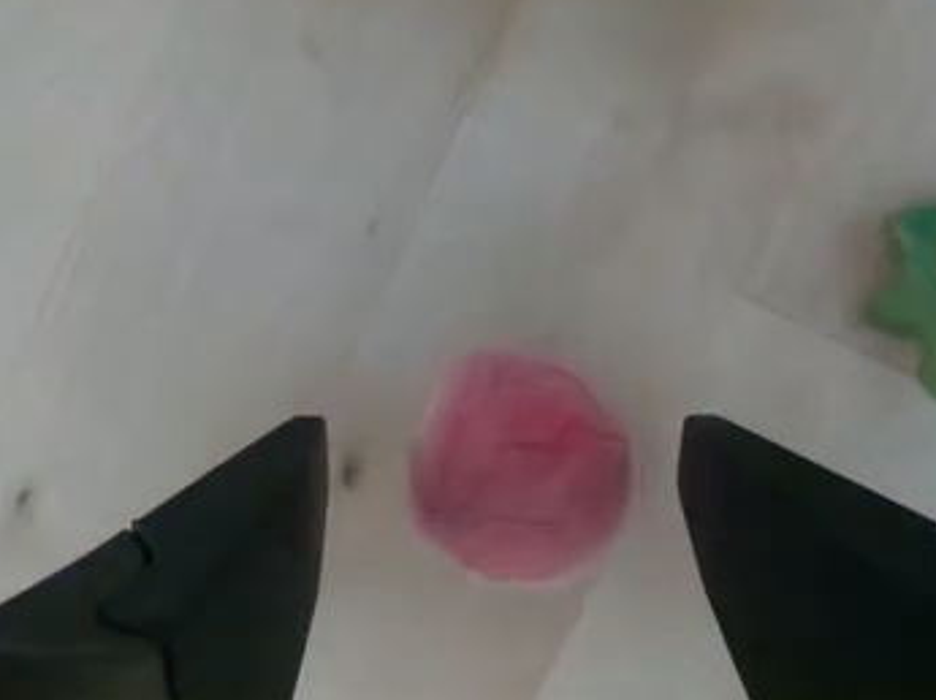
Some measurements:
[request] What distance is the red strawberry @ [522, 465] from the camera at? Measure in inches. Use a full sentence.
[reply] The depth of the red strawberry @ [522, 465] is 4.7in.
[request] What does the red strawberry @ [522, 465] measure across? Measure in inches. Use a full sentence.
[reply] Side to side, the width of the red strawberry @ [522, 465] is about 1.2in.
